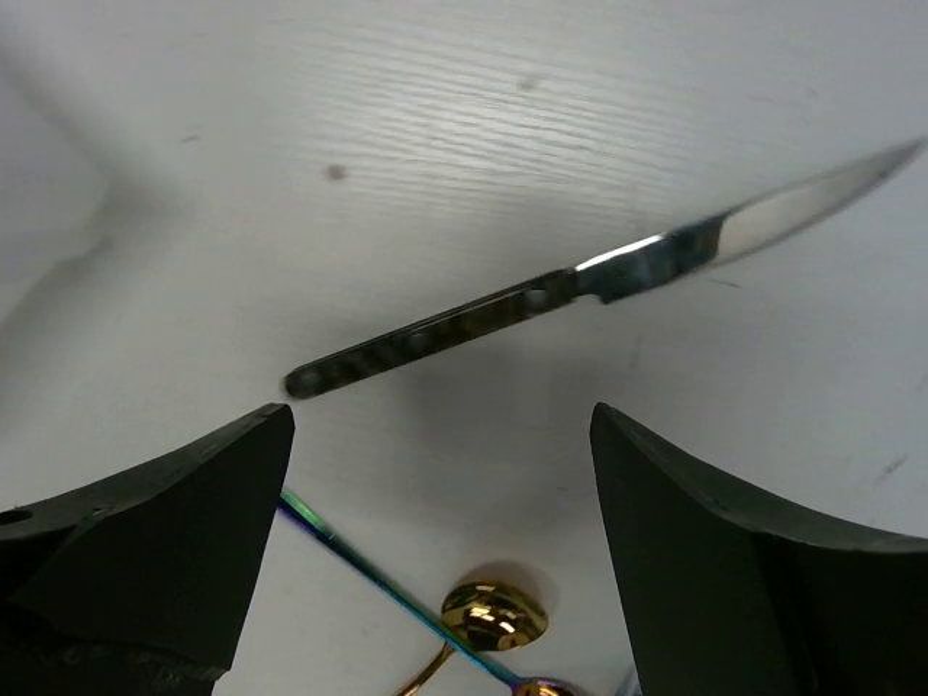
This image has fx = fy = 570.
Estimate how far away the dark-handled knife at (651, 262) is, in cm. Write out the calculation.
Real span ~ 22.6 cm
Opposite edges: (288, 394), (888, 176)
Span in the image = sqrt((888 - 288)**2 + (394 - 176)**2) = 638 px
Depth = focal length * real span / span in the image = 570 * 22.6 / 638 = 20.2 cm
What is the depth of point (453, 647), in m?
0.251
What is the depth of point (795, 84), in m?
0.181
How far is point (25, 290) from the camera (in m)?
0.227
